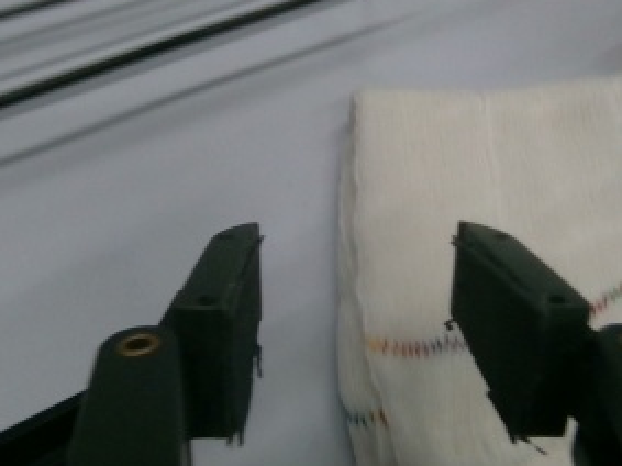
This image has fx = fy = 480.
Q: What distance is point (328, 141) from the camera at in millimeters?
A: About 177mm from the camera.
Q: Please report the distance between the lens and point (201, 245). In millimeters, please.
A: I'd estimate 153mm.
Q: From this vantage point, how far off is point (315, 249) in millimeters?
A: 156mm.
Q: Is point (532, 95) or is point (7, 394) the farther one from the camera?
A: Point (532, 95), it's more distant.
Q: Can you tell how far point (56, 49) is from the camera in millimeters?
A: Maybe 185mm.
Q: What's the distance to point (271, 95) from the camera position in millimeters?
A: Roughly 185mm from the viewpoint.
